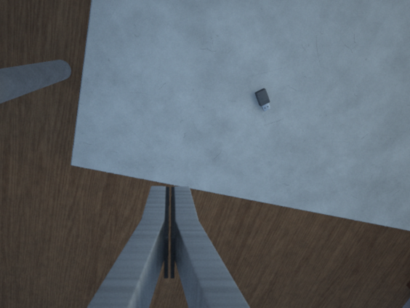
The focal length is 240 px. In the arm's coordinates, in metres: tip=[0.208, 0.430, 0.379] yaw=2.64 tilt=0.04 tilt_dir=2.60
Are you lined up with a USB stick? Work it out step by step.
USB stick: at (263, 99)
Where the gripper would land: (163, 91)
Error right in the picture ≈ 0.168 m
Error up in the picture ≈ -0.009 m
Picture right, in the arm's axes = (cos(yaw), sin(yaw)) = (cos(2.64), sin(2.64)) = (-0.877, 0.481)
Picture up, in the arm's axes = (-sin(yaw), cos(yaw)) = (-0.481, -0.877)
Move = error right · picture right + error up · picture up = 0.168 · (-0.877, 0.481) + (-0.009) · (-0.481, -0.877) = (-0.143, 0.089) m
New position = tip + move = (0.208, 0.430) + (-0.143, 0.089) = (0.065, 0.519) m
Length of the move = √((-0.143)² + 0.089²) = 0.168 m
Lined up (within 0.02 m)? 0.168 ≥ 0.02, so no
